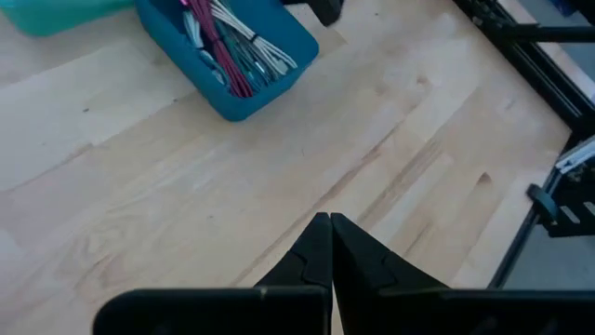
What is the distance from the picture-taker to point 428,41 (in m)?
0.507

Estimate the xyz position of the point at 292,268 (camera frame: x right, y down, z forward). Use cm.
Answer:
(-0.2, 2.2, 6.7)

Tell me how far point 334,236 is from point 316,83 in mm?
344

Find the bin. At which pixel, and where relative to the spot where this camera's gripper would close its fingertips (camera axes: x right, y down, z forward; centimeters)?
(228, 50), offset (-9.3, -15.7, 23.6)

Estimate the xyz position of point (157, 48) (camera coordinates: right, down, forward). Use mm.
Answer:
(-163, -139, 343)

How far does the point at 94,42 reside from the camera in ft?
1.053

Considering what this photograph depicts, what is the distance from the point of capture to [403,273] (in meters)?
0.064

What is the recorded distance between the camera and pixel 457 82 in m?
0.500

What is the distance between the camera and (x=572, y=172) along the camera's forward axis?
1.672 ft

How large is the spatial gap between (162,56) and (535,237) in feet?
1.898

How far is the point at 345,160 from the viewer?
1.247 ft

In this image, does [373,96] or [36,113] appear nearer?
[36,113]

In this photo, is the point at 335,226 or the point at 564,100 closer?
the point at 335,226

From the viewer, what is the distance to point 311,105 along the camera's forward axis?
0.388m

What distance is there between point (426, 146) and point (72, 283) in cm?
43.6

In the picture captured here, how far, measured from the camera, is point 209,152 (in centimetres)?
32.6

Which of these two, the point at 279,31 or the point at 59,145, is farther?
the point at 279,31

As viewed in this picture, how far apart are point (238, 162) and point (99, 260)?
0.157 m
